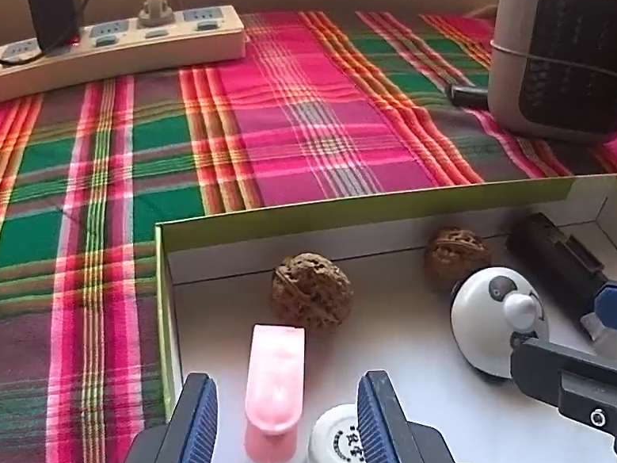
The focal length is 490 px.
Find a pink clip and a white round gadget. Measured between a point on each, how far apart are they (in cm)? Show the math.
Pink clip: pixel (274, 382), depth ≈ 14.8 cm
White round gadget: pixel (498, 311), depth ≈ 17.3 cm
Gap in the image plane ≈ 8.7 cm
Depth gap = 17.3 − 14.8 = 2.5 cm
Total distance = √(gap in the image plane² + depth gap²) = √(8.7² + 2.5²) = 9.1 cm
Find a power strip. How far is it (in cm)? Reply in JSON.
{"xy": [203, 35], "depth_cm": 35.0}
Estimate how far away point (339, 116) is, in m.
0.31
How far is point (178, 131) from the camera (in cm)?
29.2
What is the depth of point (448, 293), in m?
0.20
